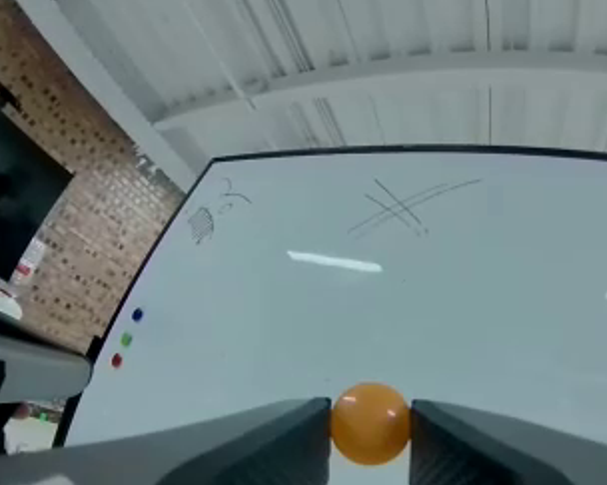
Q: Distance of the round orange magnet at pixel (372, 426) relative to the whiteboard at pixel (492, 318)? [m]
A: Close to 0.311 m.
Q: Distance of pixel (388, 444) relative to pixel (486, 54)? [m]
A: Close to 1.824 m.
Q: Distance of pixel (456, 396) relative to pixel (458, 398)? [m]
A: Close to 0.003 m.
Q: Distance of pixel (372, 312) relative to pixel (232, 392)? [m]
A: Close to 0.247 m.
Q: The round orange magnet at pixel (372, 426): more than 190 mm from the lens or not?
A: No.
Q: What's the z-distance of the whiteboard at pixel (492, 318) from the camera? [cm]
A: Maybe 32.1 cm.
